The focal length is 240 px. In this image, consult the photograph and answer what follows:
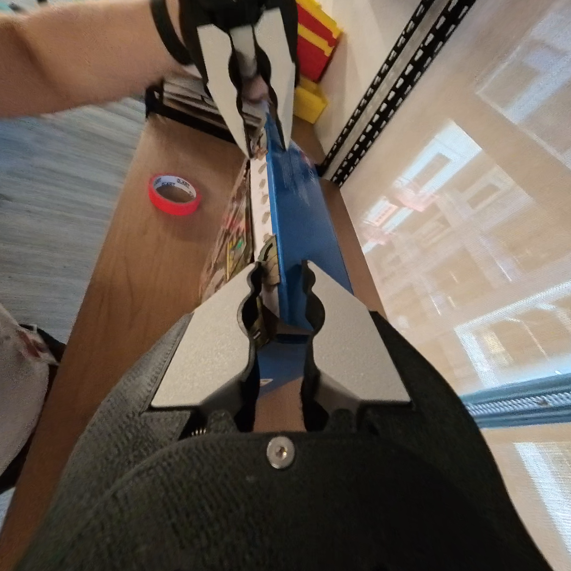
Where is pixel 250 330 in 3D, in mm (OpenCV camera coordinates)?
(-21, 27, 145)

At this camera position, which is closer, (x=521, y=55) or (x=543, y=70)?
(x=543, y=70)

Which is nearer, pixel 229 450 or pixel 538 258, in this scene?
pixel 229 450

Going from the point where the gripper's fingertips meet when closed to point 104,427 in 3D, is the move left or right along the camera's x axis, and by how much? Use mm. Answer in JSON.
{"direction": "left", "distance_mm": 42}

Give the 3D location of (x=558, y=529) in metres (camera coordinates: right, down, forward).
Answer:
(0.365, 0.325, 0.320)

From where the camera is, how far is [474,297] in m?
0.442

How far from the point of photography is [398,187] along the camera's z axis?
63.1 cm

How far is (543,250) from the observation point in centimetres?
36.7

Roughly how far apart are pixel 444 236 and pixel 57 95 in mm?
679

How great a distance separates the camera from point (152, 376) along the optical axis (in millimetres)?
70

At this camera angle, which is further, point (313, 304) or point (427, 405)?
point (313, 304)

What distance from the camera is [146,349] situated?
0.333 m

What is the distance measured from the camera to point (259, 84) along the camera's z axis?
9.74 inches

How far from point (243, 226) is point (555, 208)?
0.476 m

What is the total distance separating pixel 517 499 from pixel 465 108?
70.4 centimetres

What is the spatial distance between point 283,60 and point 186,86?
0.642m

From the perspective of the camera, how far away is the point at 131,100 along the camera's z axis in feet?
8.294

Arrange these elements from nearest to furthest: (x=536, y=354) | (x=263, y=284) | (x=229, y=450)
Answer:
(x=229, y=450)
(x=263, y=284)
(x=536, y=354)

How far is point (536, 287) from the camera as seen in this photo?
0.370 meters

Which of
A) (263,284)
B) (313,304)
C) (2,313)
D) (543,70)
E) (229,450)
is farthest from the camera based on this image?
(543,70)

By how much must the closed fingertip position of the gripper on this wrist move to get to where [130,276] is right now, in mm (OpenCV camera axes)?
(-242, -1, 223)

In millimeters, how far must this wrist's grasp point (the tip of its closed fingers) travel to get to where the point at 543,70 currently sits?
594

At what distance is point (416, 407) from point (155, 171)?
0.620m

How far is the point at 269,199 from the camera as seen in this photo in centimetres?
17.5

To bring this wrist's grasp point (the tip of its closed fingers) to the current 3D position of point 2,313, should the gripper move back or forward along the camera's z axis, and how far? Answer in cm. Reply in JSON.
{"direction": "forward", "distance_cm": 17.5}

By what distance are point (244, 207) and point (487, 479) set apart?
8.03 inches

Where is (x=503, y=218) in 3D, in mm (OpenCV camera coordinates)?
(381, -117, 418)
